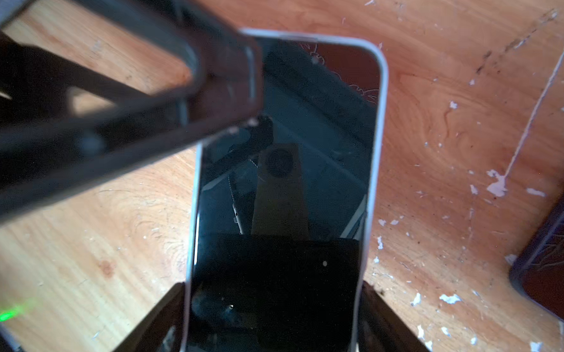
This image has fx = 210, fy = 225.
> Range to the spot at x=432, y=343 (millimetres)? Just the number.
153
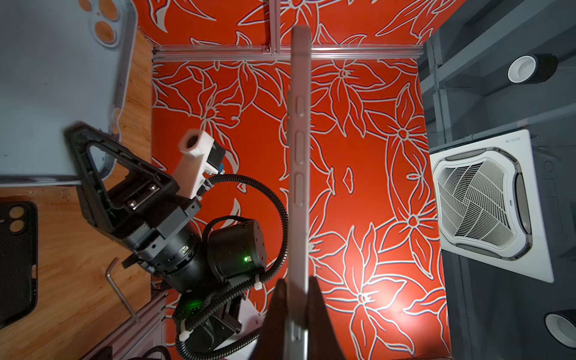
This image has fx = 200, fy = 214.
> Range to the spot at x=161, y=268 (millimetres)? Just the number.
215
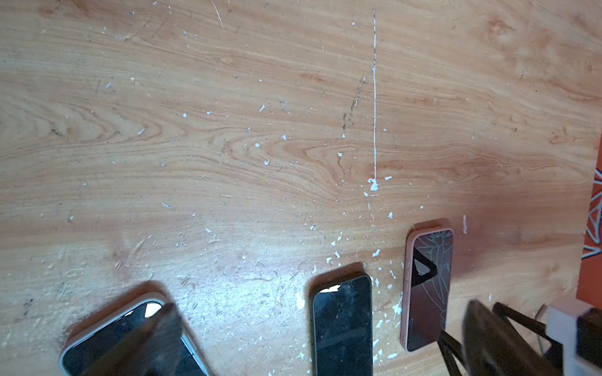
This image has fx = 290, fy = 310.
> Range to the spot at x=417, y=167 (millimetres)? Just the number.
345
